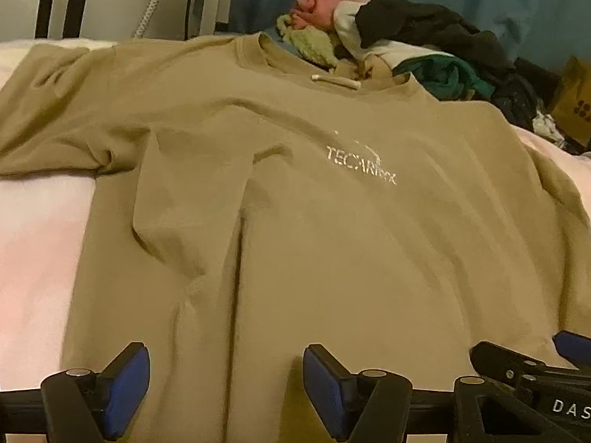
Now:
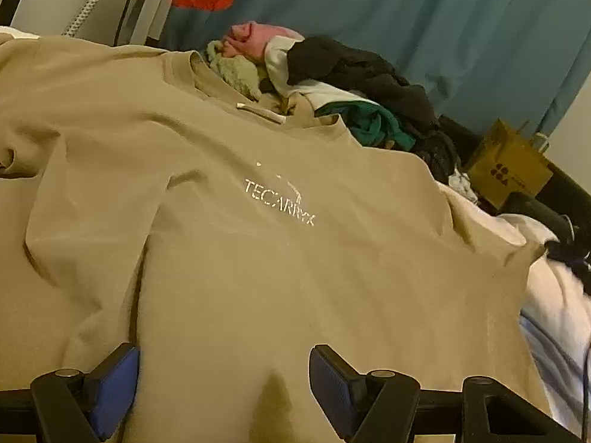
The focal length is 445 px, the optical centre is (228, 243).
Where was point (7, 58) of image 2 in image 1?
[87, 70]
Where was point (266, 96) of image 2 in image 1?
[342, 62]
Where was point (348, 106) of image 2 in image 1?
[423, 61]
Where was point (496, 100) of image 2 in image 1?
[567, 37]
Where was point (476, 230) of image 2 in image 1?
[556, 171]
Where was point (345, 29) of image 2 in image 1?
out of view
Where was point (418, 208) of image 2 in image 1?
[496, 155]
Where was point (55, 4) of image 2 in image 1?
[118, 6]
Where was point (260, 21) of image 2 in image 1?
out of view
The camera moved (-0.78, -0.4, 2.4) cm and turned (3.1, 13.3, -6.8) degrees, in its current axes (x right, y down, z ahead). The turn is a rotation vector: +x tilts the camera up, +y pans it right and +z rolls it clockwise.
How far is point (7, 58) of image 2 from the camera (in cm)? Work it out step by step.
Same point in image 1: (87, 70)
Lens distortion: too large to triangulate
Depth: about 26.5 cm
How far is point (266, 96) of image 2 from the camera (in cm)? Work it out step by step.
Same point in image 1: (342, 62)
Lens distortion: too large to triangulate
Depth: about 111.1 cm
